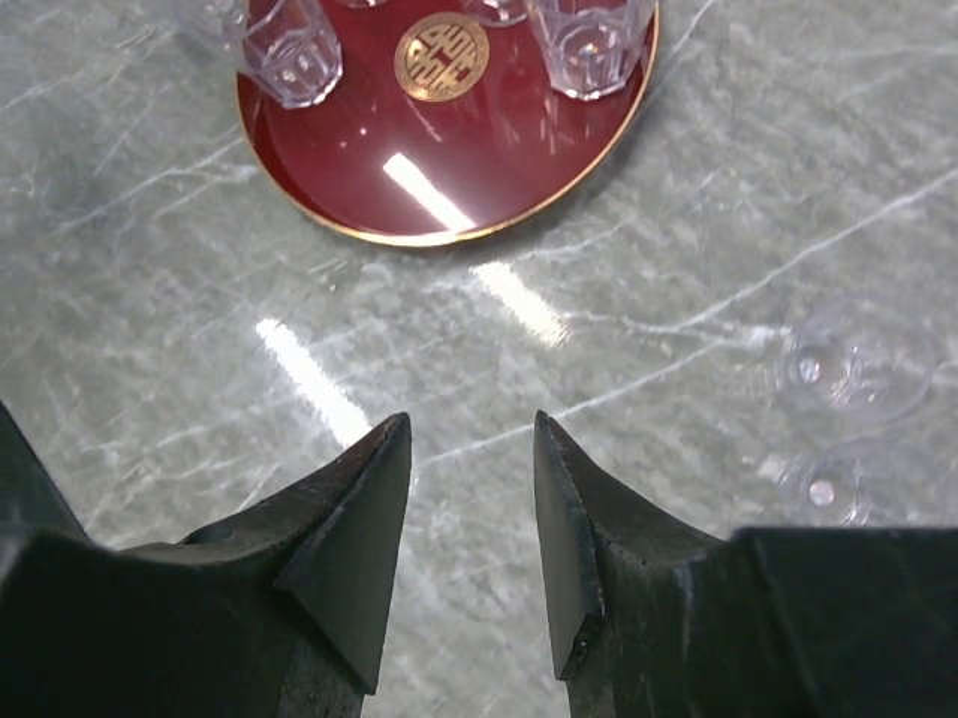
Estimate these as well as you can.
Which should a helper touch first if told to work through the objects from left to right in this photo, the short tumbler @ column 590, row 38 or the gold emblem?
the gold emblem
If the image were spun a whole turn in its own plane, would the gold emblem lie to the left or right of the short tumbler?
left
